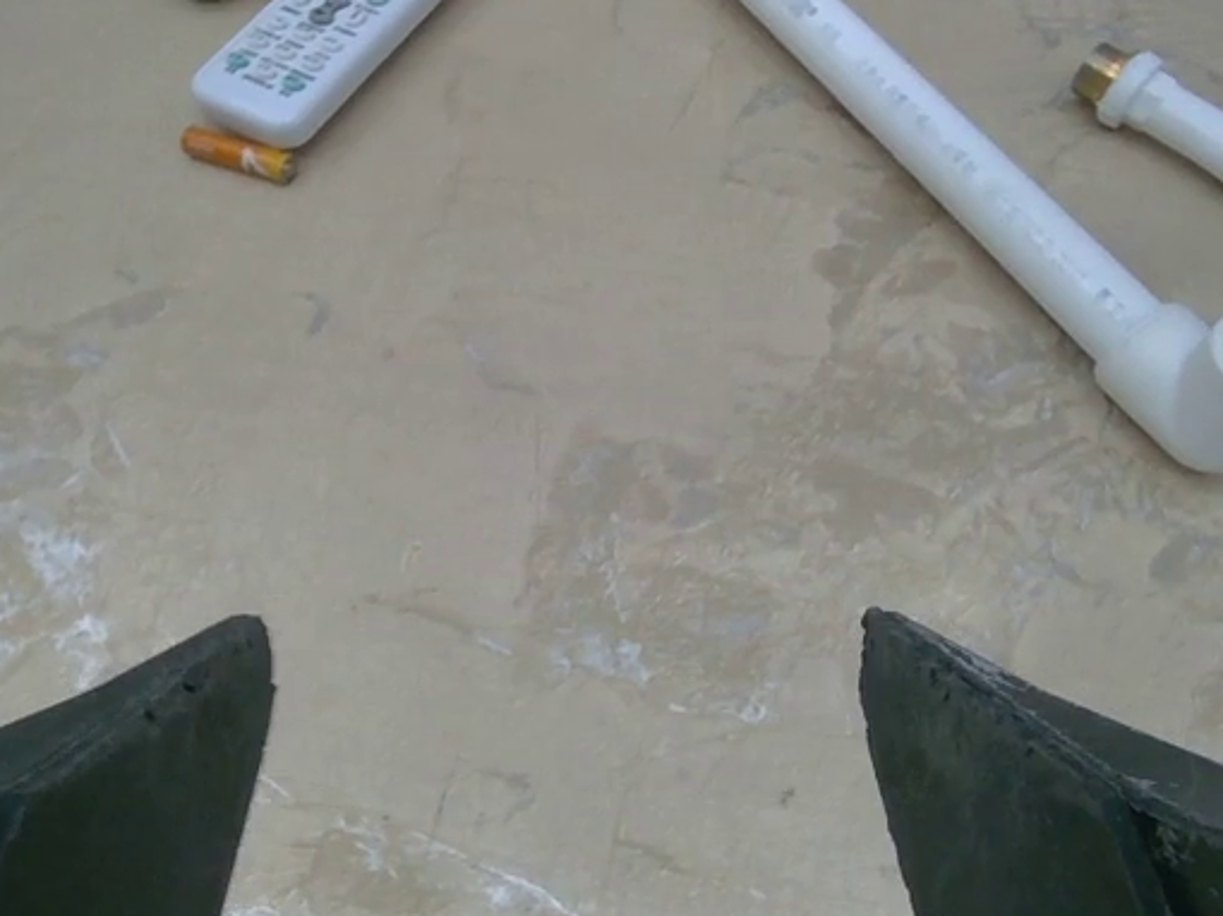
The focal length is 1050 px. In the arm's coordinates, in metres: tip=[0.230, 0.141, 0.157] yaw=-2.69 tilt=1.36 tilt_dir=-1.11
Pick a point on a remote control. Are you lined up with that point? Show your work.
Remote control: at (272, 85)
Going straight down, the gripper lands at: (592, 839)
Offset right in the image ~ -0.113 m
Offset up in the image ~ 0.251 m
Image right, in the arm's axes = (cos(yaw), sin(yaw)) = (cos(-2.69), sin(-2.69)) = (-0.900, -0.436)
Image up, in the arm's axes = (-sin(yaw), cos(yaw)) = (0.436, -0.900)
Move = offset right * image right + offset up * image up = -0.113 * (-0.900, -0.436) + 0.251 * (0.436, -0.900) = (0.211, -0.177) m
Goal = tip + move = (0.230, 0.141) + (0.211, -0.177) = (0.441, -0.036) m
Length of the move = sqrt(0.211**2 + (-0.177)**2) = 0.275 m
Lined up (within 0.02 m)? 0.275 >= 0.02, so no
